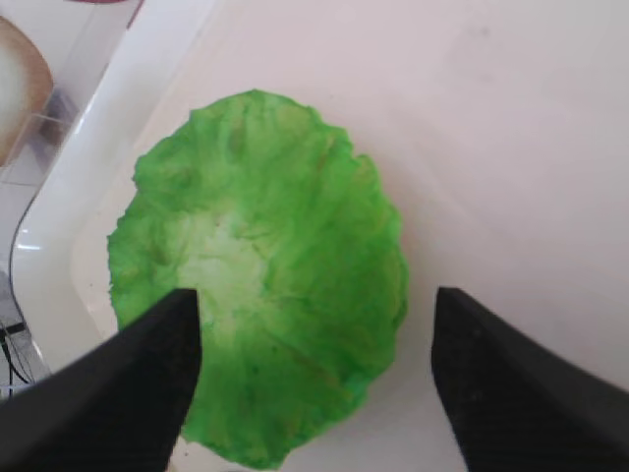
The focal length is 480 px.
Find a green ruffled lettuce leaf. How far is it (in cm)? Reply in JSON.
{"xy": [257, 210], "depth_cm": 16.1}
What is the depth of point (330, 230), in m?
0.147
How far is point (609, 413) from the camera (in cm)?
6.6
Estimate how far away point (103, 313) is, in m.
0.232
